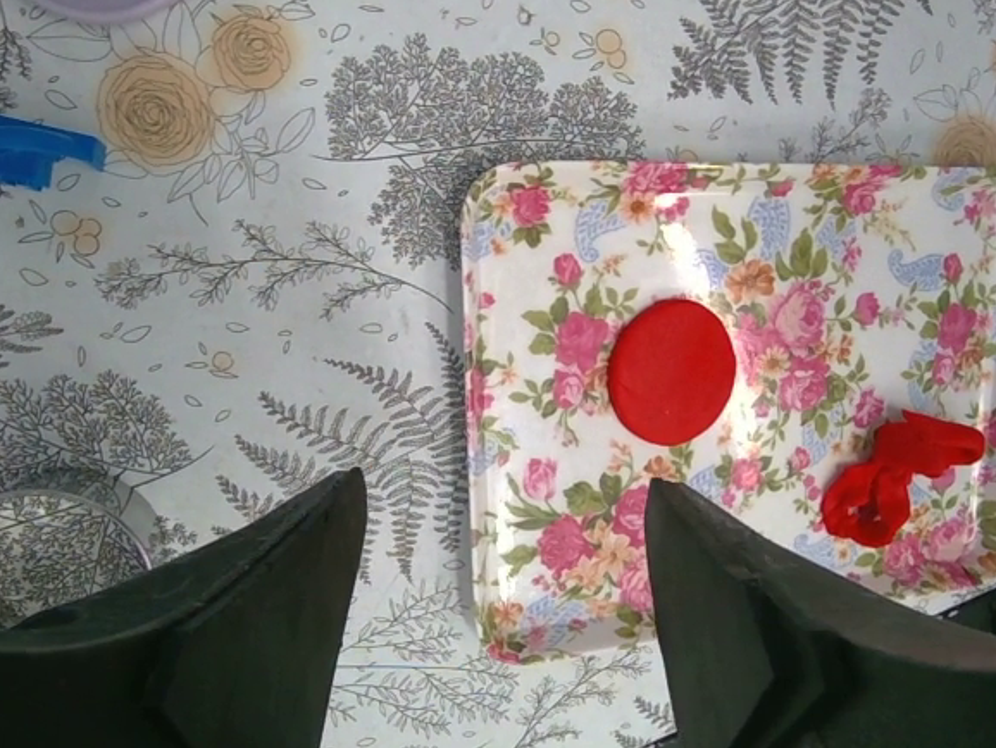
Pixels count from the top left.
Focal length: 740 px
Which way should the gripper drift, right or left, to steer clear of the round red dumpling wrapper?
Left
If this photo were printed on thin paper and viewed from the front, which side would the round red dumpling wrapper be on, left or right?
Right
